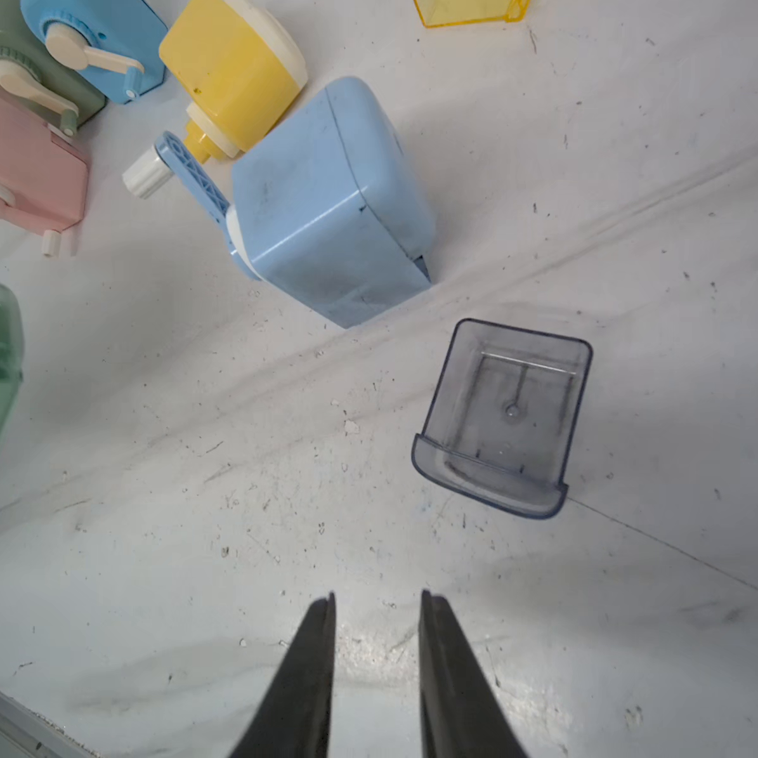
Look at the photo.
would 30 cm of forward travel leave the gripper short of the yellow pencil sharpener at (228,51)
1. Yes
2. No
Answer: 2.
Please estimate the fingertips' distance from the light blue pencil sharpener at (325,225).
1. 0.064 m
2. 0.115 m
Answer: 2.
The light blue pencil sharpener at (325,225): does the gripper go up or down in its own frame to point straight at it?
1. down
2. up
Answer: 2.
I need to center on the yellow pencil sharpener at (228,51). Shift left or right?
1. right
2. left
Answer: 2.
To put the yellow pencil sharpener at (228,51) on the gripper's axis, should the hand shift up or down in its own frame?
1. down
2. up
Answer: 2.
